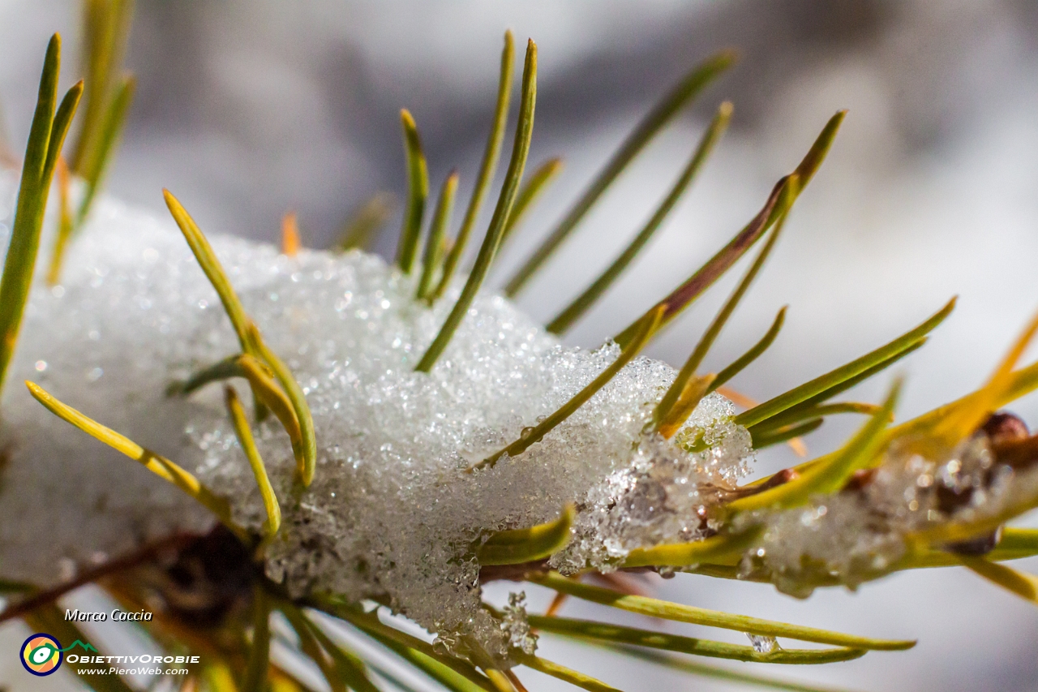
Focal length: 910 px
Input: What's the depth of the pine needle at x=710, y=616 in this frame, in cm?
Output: Roughly 7.4 centimeters
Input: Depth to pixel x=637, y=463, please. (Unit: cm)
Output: Roughly 7.4 centimeters
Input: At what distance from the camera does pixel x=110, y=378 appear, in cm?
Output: Roughly 10.7 centimeters
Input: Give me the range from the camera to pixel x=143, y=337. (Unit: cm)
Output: Roughly 10.8 centimeters
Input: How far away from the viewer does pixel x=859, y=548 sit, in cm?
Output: Roughly 6.3 centimeters
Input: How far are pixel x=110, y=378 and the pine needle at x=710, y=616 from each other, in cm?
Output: Roughly 7.4 centimeters
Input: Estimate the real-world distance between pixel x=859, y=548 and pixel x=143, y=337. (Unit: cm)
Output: Roughly 8.4 centimeters
